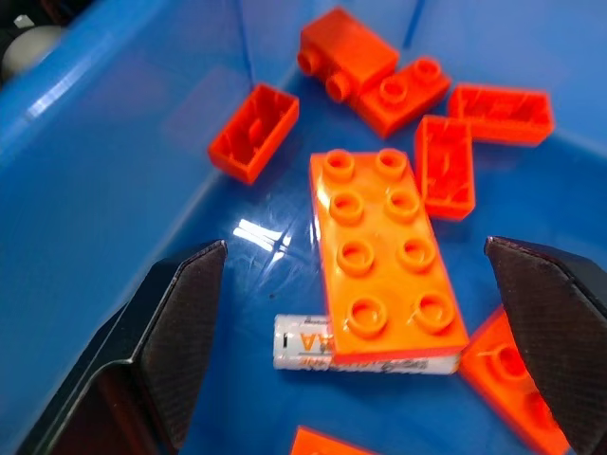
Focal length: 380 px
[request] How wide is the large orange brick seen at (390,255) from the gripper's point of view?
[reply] About 0.032m across.
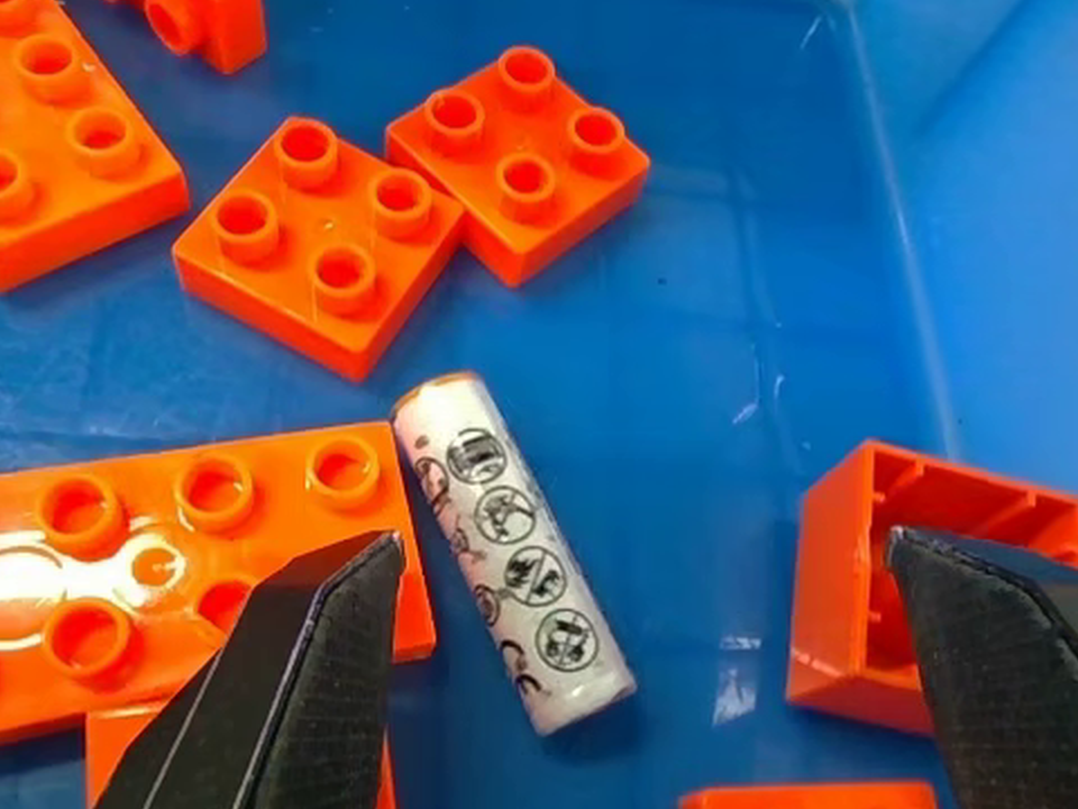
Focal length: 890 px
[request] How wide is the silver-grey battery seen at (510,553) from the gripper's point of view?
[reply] About 0.014m across.
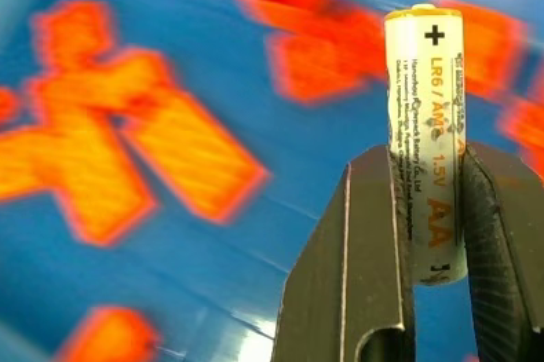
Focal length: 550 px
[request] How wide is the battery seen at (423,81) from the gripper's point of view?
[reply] About 0.012m across.
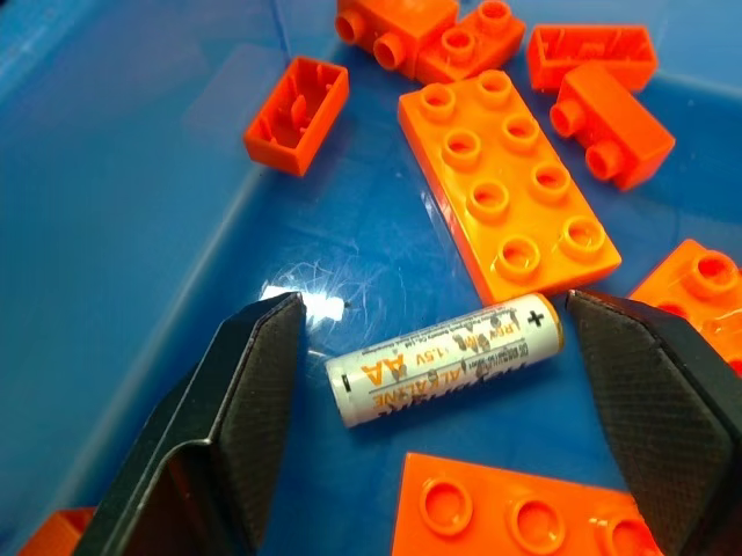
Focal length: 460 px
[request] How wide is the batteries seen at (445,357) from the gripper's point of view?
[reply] About 0.013m across.
